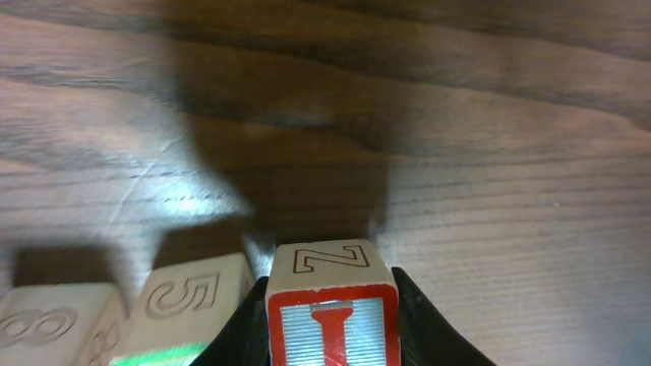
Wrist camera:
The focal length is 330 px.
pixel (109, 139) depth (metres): 0.082
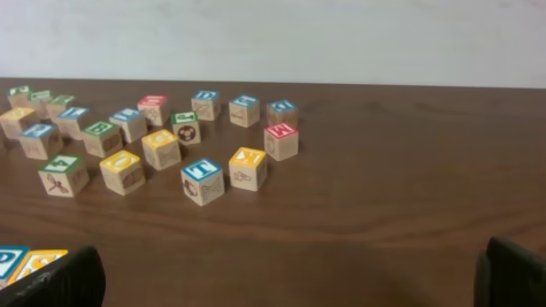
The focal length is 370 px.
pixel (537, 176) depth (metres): 0.388
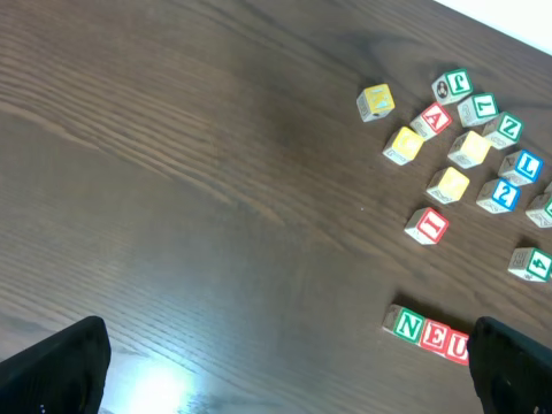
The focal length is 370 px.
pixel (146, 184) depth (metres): 0.415
